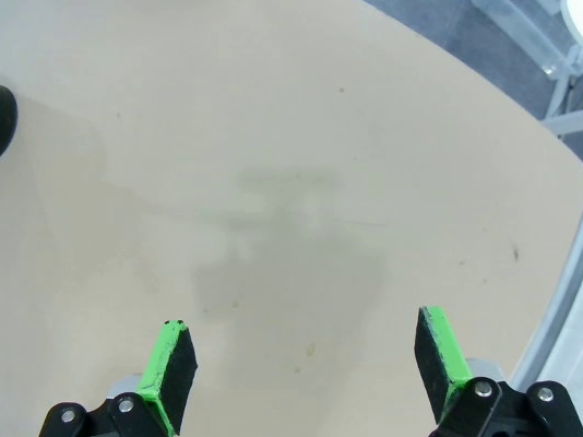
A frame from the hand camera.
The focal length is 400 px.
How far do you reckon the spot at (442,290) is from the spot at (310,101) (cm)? 21
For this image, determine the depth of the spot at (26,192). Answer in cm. 31
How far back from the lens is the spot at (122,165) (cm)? 32
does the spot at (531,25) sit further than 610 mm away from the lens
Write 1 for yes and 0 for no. 1
